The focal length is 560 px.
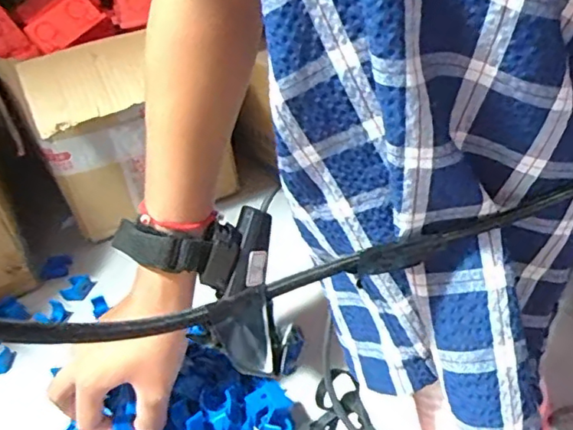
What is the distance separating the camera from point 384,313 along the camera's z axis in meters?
0.27

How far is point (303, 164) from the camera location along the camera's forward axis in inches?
8.84

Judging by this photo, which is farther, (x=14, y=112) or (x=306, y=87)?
(x=14, y=112)

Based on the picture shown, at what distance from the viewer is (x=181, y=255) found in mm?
377

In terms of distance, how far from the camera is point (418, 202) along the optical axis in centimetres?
19.5

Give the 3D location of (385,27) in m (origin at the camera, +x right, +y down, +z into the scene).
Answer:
(0.028, -0.054, 0.156)

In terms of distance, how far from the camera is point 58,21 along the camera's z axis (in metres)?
0.59

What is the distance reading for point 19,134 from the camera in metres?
0.63

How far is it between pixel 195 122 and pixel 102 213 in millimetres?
379

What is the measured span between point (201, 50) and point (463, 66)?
0.19 m

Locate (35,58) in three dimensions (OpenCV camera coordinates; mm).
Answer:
(-250, -158, 574)

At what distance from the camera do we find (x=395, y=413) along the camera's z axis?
29.9 centimetres

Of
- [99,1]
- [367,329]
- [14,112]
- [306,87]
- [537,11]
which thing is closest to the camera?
[537,11]

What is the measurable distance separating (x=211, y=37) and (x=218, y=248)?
0.442 feet

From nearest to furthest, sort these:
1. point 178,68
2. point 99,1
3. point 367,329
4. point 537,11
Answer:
point 537,11 → point 367,329 → point 178,68 → point 99,1

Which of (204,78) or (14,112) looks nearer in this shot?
(204,78)

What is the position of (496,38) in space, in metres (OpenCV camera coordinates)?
(0.065, -0.055, 0.165)

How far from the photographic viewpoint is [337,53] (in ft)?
0.62

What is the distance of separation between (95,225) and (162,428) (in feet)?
1.11

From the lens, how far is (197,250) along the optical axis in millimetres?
382

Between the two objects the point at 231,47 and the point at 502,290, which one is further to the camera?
the point at 231,47

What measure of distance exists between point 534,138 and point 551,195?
0.100ft

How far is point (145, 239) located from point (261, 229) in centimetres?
7.6
